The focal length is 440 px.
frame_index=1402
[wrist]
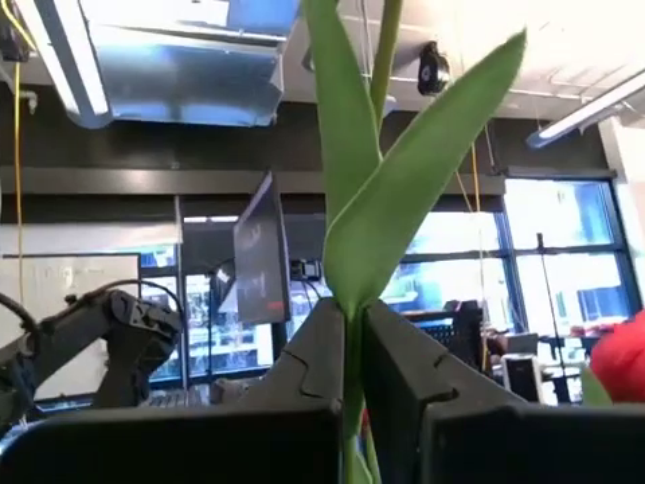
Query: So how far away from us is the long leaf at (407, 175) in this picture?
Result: 0.3 ft
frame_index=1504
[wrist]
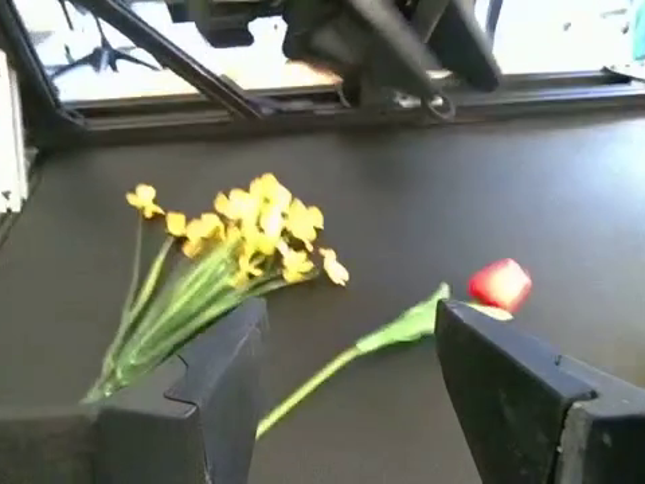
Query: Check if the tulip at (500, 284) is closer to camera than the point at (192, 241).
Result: Yep
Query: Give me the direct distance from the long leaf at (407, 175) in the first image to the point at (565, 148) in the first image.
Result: 16.6 ft
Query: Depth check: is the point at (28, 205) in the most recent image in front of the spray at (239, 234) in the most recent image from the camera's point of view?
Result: Nope
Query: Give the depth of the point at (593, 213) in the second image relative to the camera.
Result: 1.3 ft
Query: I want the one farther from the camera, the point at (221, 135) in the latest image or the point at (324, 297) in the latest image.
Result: The point at (221, 135) in the latest image
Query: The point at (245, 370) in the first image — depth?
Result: 10.6 ft
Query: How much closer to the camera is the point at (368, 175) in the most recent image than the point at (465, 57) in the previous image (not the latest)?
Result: 9.9 ft
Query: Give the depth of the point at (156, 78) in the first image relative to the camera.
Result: 8.9 ft
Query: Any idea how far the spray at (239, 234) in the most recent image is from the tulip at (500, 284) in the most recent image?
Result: 0.6 ft
